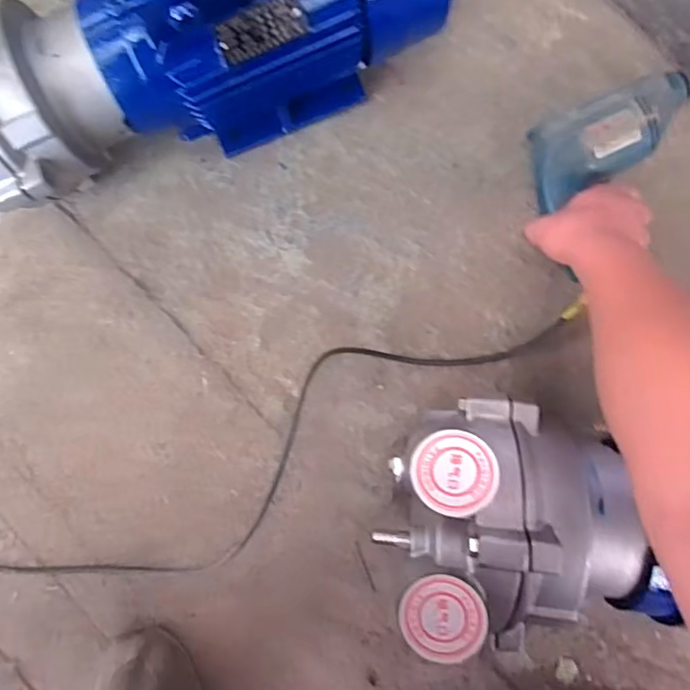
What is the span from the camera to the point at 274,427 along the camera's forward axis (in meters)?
0.652

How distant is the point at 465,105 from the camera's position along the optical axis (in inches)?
25.83

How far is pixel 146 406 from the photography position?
640 mm

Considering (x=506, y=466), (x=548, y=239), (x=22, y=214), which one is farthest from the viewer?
(x=22, y=214)

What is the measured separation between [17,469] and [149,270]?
0.286m

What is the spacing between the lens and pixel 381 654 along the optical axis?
657 millimetres

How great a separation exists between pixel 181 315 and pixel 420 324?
0.933ft

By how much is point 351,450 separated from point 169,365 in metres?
0.237

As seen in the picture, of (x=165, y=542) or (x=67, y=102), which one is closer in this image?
(x=67, y=102)

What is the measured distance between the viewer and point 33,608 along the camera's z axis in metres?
0.637

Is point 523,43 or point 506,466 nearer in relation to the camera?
point 506,466

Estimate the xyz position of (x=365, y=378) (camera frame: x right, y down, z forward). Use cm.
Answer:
(2.1, 3.7, 65.1)

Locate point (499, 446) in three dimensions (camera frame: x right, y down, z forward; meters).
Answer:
(0.128, 0.084, 0.490)

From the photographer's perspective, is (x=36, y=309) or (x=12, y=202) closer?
(x=12, y=202)

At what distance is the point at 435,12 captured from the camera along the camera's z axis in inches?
20.06

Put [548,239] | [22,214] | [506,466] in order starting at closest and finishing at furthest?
[506,466] → [548,239] → [22,214]

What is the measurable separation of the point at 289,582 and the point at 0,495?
1.182ft

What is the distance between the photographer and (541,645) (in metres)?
0.671

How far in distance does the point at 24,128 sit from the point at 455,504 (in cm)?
50.2

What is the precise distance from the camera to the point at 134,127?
0.535m

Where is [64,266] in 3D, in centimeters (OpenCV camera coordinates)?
(-34.4, -9.7, 63.4)

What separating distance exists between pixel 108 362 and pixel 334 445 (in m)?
0.287

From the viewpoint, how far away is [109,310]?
0.639m
